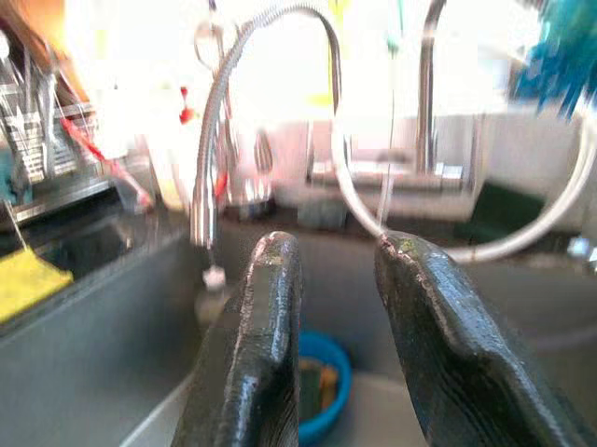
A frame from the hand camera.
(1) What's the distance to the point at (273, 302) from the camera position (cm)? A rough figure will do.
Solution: 7 cm
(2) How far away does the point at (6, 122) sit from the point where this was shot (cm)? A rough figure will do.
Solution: 52 cm
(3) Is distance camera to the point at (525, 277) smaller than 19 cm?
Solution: No
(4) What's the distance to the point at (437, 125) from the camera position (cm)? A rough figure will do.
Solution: 39 cm
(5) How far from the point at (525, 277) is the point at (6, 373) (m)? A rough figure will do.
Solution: 0.51 m
